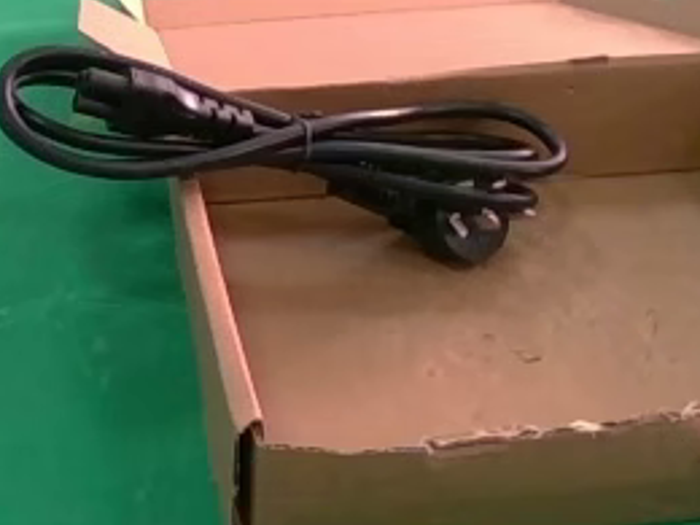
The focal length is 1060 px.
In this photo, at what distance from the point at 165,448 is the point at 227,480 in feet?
0.14

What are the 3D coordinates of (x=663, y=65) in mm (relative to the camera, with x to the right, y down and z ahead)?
(125, -80, 448)

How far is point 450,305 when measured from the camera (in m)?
0.40

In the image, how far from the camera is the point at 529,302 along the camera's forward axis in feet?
1.31

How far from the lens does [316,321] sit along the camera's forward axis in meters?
0.38

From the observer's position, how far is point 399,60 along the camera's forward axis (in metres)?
0.48

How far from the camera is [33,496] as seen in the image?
12.20 inches

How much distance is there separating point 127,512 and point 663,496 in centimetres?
14.6

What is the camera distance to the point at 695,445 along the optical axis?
0.968 ft

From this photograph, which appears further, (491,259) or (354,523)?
(491,259)

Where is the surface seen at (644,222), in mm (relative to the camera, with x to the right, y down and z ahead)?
(115, -17, 448)

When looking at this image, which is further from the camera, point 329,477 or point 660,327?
point 660,327

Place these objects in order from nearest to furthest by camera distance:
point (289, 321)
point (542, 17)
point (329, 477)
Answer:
point (329, 477), point (289, 321), point (542, 17)

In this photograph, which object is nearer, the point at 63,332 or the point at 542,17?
the point at 63,332

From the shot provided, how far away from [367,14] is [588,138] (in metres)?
0.17

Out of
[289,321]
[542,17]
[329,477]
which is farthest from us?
[542,17]

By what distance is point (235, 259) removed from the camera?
411mm

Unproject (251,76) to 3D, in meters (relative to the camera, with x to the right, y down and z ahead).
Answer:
(-0.043, -0.082, 0.467)

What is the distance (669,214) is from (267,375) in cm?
18.9

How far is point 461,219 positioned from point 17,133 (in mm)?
165

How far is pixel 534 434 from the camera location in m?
0.28

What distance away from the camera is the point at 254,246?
418mm

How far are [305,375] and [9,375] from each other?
100 mm
